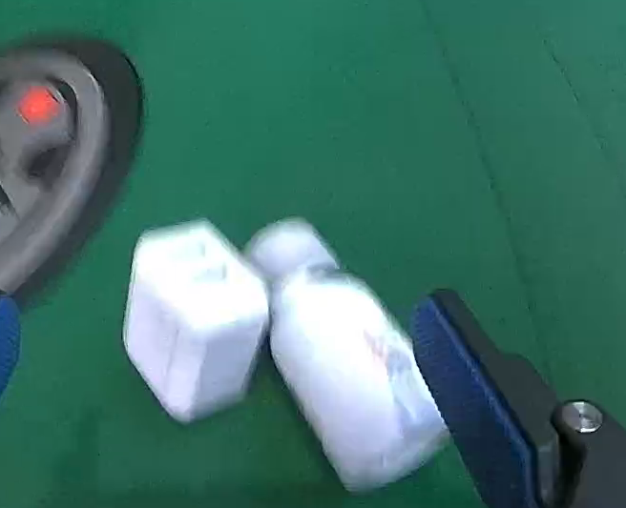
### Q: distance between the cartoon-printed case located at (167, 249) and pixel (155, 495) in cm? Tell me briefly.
There isn't a cartoon-printed case in this view.

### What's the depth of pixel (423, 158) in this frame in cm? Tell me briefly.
Maybe 22.6 centimeters.

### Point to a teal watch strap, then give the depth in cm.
This photo doesn't show any teal watch strap.

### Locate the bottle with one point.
(348, 368)

